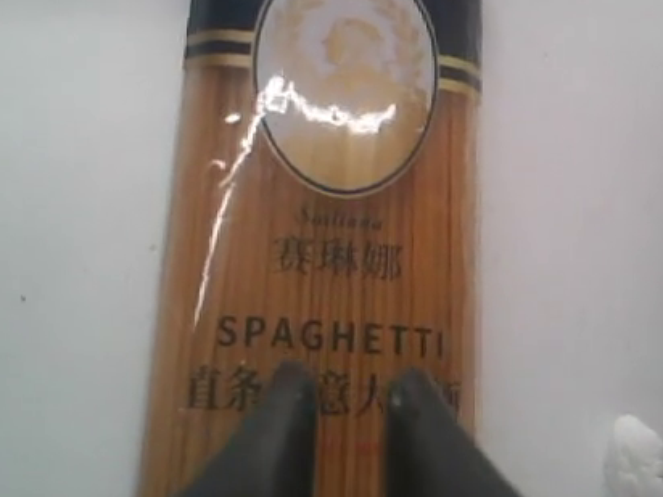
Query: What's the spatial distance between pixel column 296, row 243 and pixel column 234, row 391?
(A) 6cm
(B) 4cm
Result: B
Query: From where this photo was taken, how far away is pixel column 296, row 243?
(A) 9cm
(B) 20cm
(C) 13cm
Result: B
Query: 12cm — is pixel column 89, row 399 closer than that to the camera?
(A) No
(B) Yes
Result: A
